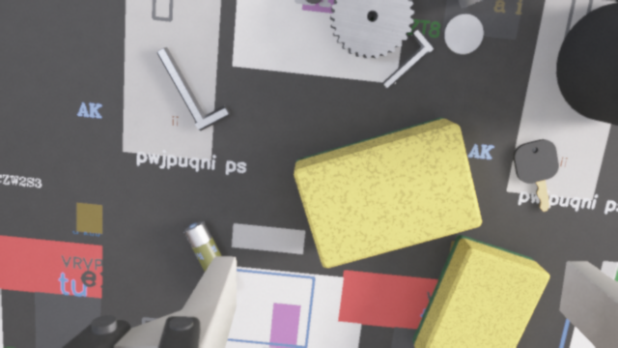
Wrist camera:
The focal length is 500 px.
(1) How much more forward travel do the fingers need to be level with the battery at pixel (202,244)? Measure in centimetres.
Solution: 17.7 centimetres.
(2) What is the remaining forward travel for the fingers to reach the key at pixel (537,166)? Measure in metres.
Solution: 0.187 metres.
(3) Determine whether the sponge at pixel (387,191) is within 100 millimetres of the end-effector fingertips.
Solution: No.
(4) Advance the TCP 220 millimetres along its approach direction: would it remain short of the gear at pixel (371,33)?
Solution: No.
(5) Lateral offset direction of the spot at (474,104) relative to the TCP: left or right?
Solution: Right.
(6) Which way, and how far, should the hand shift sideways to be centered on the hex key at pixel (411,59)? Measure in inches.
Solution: Right: 1.5 inches.
